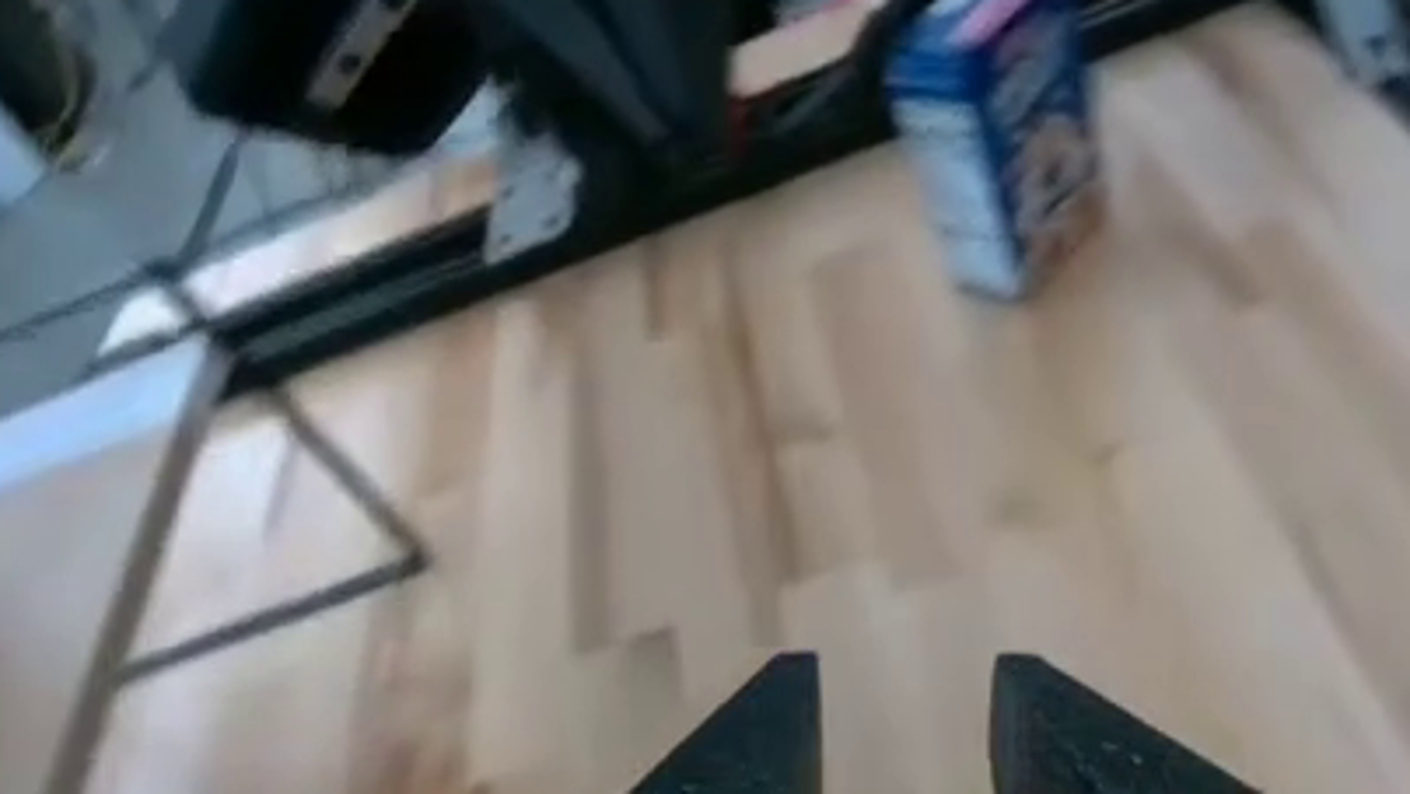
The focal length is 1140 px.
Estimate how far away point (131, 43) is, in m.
4.420
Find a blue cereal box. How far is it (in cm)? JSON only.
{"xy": [984, 71], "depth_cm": 42.8}
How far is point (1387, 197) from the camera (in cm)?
47.2
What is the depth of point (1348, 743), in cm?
33.4
